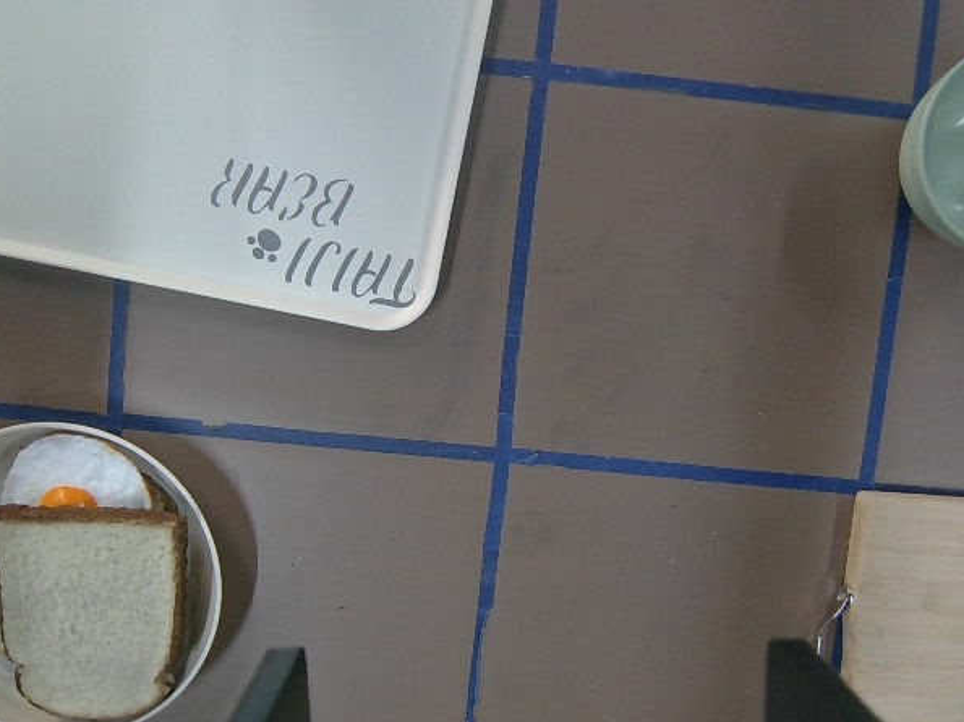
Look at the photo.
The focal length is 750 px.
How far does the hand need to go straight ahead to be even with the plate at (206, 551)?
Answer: 0.310 meters
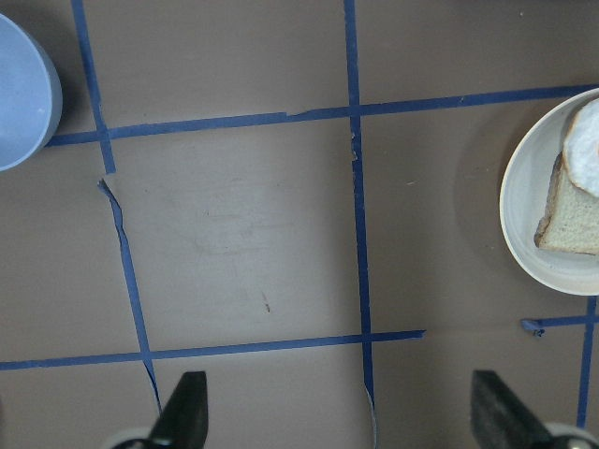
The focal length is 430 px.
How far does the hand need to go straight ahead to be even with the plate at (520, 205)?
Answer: 0.271 meters
